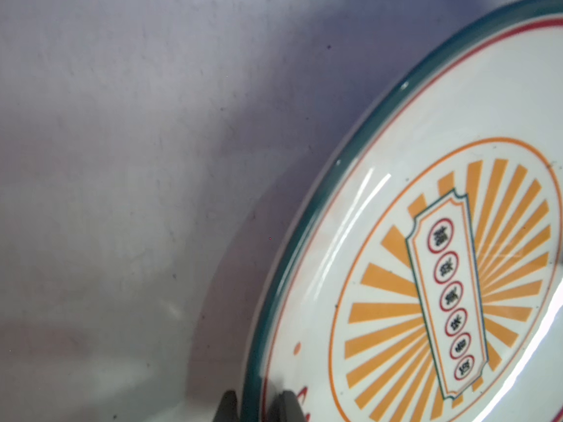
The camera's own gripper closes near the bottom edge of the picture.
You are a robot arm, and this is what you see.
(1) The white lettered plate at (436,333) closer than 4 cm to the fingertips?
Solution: nope
